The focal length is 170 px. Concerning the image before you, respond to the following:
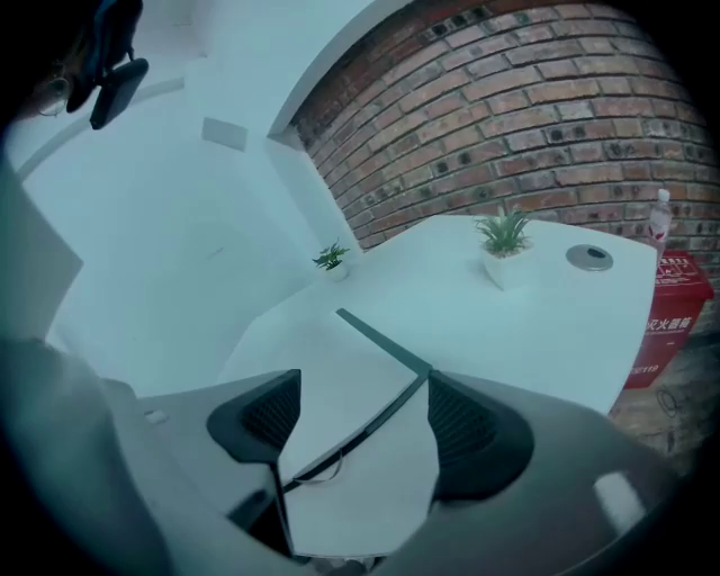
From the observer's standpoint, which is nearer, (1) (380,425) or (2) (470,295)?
(1) (380,425)

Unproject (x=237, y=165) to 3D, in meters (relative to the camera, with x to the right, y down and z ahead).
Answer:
(-0.591, -0.578, 0.620)

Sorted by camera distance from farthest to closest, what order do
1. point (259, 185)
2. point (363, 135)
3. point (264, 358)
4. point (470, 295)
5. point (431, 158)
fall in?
point (259, 185) > point (363, 135) > point (431, 158) > point (264, 358) > point (470, 295)

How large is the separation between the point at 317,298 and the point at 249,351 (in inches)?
8.89

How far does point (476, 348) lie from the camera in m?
0.133

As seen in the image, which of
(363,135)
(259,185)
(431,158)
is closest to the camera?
(431,158)

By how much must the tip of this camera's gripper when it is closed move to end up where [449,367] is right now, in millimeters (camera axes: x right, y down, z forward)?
(86, 20, 26)

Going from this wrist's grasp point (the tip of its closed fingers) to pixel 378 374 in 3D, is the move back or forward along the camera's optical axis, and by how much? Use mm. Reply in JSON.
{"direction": "forward", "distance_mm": 57}

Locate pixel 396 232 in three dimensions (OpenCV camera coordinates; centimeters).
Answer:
(16.1, -23.1, 72.1)

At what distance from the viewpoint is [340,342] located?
0.237 metres

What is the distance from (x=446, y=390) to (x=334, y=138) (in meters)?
0.862

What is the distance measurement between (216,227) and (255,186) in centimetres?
28.2

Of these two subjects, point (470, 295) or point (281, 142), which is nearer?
point (470, 295)

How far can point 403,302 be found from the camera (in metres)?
0.247

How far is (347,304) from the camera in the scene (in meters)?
0.325

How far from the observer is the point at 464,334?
152 mm

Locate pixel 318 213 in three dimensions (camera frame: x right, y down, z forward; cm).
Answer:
(-19.4, -33.9, 75.9)

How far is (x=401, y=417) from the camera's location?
0.379ft

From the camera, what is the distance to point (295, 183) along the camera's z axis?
68.0 cm

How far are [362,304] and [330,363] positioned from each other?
0.121 m

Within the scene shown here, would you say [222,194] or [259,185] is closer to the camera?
[222,194]

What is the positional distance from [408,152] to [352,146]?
0.239 metres

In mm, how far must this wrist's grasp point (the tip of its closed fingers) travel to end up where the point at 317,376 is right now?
121

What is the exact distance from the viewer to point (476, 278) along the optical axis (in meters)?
0.208

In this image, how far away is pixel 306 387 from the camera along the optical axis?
18.9 cm

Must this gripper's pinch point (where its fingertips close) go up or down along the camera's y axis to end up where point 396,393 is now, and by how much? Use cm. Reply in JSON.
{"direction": "down", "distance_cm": 4.4}

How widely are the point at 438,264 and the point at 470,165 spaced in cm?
40.8
